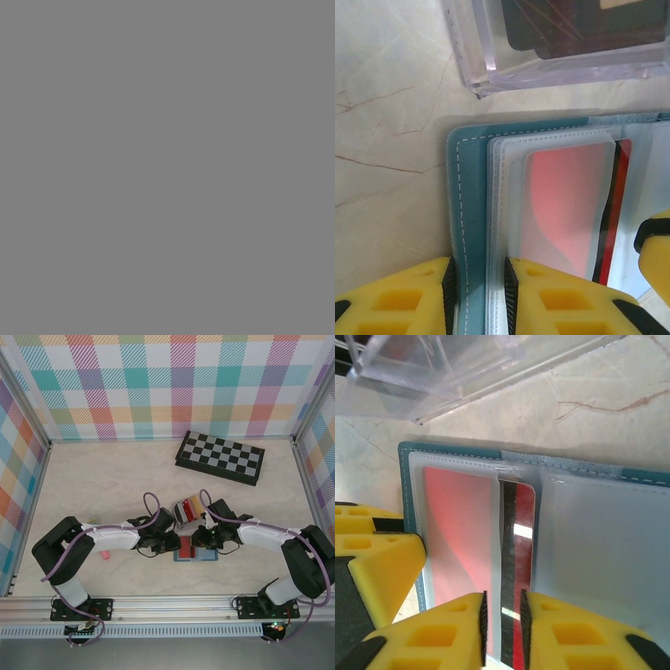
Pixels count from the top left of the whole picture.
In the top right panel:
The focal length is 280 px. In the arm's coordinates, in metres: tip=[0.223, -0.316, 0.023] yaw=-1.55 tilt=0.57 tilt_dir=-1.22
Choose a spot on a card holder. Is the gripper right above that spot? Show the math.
Card holder: at (472, 209)
Going straight down, the gripper lands at: (480, 272)
Offset right in the image: about -0.003 m
Offset up in the image: about 0.023 m
Image right, in the arm's axes = (cos(yaw), sin(yaw)) = (cos(-1.55), sin(-1.55)) = (0.021, -1.000)
Image up, in the arm's axes = (-sin(yaw), cos(yaw)) = (1.000, 0.021)
Move = offset right * image right + offset up * image up = -0.003 * (0.021, -1.000) + 0.023 * (1.000, 0.021) = (0.023, 0.003) m
Target = tip + move = (0.223, -0.316) + (0.023, 0.003) = (0.246, -0.313) m
Length of the move = sqrt(0.023^2 + 0.003^2) = 0.023 m
Lined up (within 0.02 m)? 0.023 >= 0.02, so no
